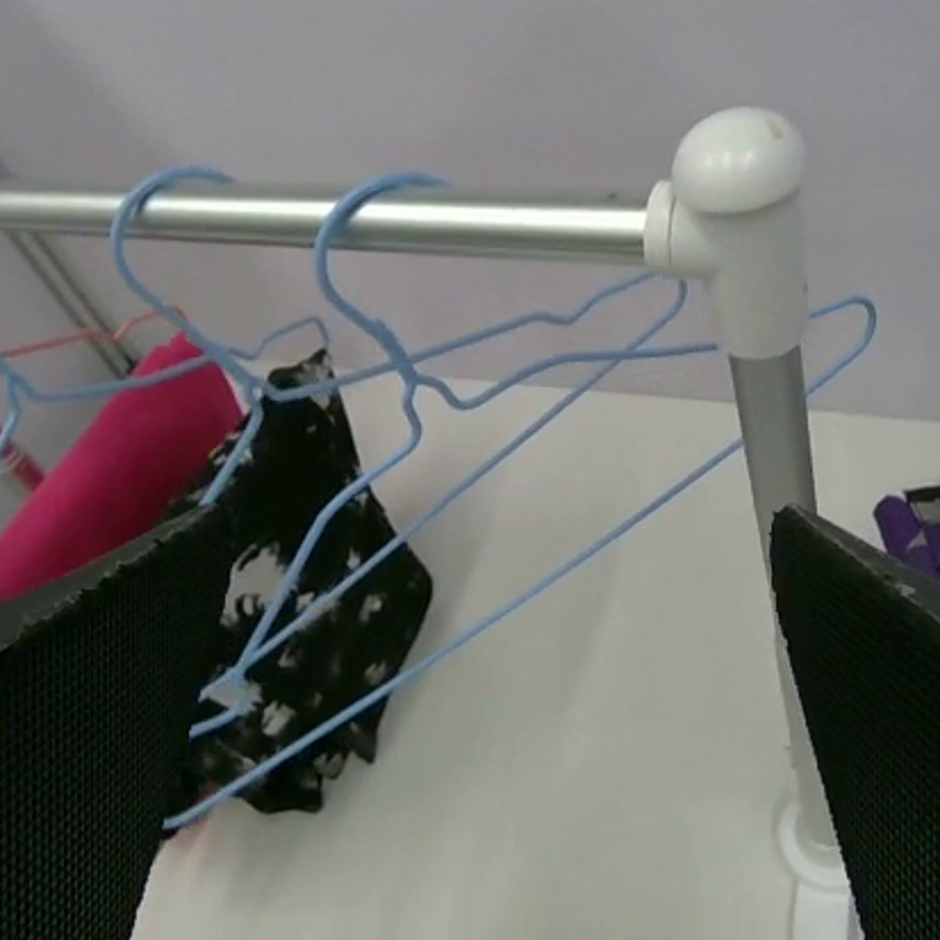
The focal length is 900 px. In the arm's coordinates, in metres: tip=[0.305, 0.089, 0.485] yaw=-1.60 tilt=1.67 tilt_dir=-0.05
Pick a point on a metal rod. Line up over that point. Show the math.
Metal rod: pixel (422, 221)
Spot straight below the gripper: below the picture
Error right in the picture ≈ -0.027 m
Error up in the picture ≈ 0.121 m
Picture right, in the arm's axes = (cos(yaw), sin(yaw)) = (cos(-1.60), sin(-1.60)) = (-0.029, -1.000)
Picture up, in the arm's axes = (-sin(yaw), cos(yaw)) = (1.000, -0.029)
Move = error right × picture right + error up × picture up = -0.027 × (-0.029, -1.000) + 0.121 × (1.000, -0.029) = (0.122, 0.023) m
Target = tip + move = (0.305, 0.089) + (0.122, 0.023) = (0.427, 0.112) m
Length of the move = √(0.122² + 0.023²) = 0.124 m
Lined up to begin with (within 0.02 m)? 0.124 ≥ 0.02, so no
